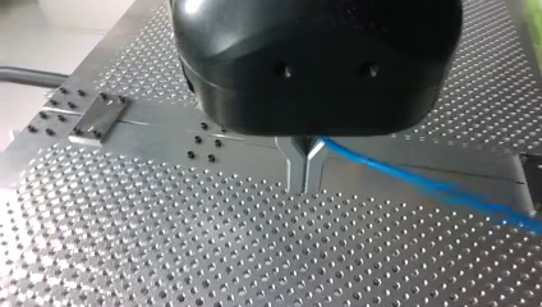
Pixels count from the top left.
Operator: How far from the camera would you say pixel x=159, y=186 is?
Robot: 50.6 centimetres.
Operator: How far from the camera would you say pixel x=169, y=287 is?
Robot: 41.5 centimetres.
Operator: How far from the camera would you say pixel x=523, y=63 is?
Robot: 69.2 centimetres.
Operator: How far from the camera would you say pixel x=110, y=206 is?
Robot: 48.3 centimetres.
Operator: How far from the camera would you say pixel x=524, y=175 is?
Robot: 51.8 centimetres.
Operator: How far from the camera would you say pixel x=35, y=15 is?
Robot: 204.0 centimetres.
